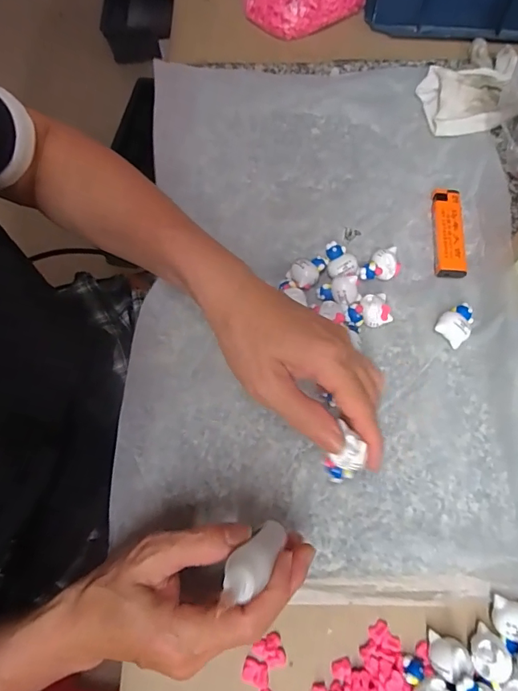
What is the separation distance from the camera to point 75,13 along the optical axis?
173.3 cm

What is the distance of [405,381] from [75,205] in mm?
280

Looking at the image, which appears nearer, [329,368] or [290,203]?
[329,368]

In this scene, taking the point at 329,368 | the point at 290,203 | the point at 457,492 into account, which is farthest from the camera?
the point at 290,203

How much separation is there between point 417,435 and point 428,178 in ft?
0.752

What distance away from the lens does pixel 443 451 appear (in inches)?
12.91

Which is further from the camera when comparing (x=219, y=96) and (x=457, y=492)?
(x=219, y=96)

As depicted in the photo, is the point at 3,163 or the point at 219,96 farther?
the point at 219,96

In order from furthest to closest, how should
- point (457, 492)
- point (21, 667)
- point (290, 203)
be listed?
point (290, 203)
point (457, 492)
point (21, 667)

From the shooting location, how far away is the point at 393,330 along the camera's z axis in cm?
36.1

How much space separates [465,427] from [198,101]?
37.6cm

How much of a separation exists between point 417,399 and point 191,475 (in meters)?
0.177

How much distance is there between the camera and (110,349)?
0.485 metres

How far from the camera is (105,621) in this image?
0.261m

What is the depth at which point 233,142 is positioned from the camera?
41.5 cm

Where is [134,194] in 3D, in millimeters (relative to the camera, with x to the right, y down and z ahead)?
(-88, -110, 315)

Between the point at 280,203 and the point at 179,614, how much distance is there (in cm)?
31.3

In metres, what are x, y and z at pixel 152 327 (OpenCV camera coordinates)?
(-0.085, -0.018, 0.365)

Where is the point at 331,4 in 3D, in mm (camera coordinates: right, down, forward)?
(76, -354, 431)

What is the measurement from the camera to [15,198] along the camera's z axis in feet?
1.164

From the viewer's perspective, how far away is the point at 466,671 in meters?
0.267

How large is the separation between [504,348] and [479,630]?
0.184 m

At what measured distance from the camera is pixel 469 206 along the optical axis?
38.6 centimetres
